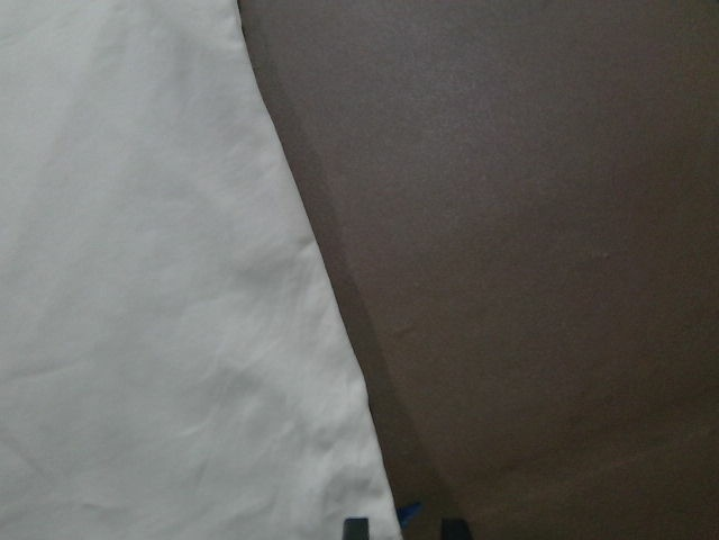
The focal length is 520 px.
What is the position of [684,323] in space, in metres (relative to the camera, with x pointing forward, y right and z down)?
(0.163, 0.102, 0.017)

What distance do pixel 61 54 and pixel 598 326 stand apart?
26.9 centimetres

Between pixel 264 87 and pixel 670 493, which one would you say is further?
pixel 264 87

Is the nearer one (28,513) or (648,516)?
(648,516)

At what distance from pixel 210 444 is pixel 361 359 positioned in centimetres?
5.9

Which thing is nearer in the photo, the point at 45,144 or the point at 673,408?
the point at 673,408

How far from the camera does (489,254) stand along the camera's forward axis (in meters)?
0.18

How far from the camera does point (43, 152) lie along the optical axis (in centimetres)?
23.5

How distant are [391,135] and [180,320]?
10.8cm

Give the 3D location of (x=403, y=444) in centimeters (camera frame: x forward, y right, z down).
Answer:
(16.9, 1.4, 5.7)

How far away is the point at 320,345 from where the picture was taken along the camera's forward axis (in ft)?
0.59

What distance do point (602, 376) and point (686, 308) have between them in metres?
0.04

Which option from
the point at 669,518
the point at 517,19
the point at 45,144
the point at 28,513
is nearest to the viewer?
the point at 669,518

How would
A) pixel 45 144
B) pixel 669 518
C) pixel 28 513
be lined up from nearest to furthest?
pixel 669 518, pixel 28 513, pixel 45 144

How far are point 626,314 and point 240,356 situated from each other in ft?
0.43

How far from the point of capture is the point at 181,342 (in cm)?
19.2

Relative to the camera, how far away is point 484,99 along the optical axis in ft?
0.67

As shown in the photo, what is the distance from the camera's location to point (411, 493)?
0.16 meters

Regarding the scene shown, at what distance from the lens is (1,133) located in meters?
0.25

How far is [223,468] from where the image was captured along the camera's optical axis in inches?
6.86

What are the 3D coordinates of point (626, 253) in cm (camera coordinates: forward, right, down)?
(17.4, 8.9, -0.5)

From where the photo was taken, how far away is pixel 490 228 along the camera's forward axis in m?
0.19

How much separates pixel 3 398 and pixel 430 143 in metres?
0.19
